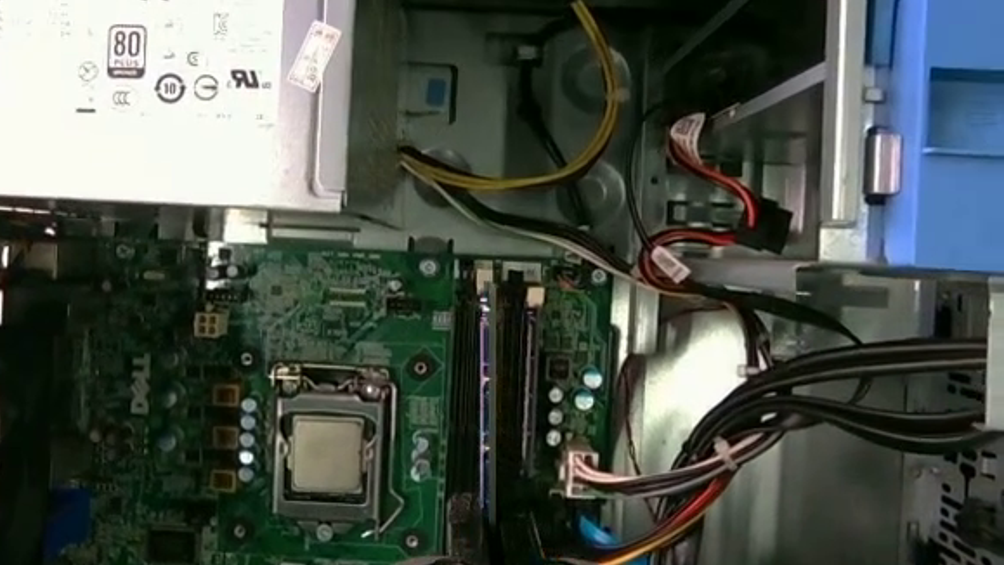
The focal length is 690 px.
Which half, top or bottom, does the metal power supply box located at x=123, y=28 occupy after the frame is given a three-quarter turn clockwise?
Bottom
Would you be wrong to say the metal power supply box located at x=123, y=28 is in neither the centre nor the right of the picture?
No
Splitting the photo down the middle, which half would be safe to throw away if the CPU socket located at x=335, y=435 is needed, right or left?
Right
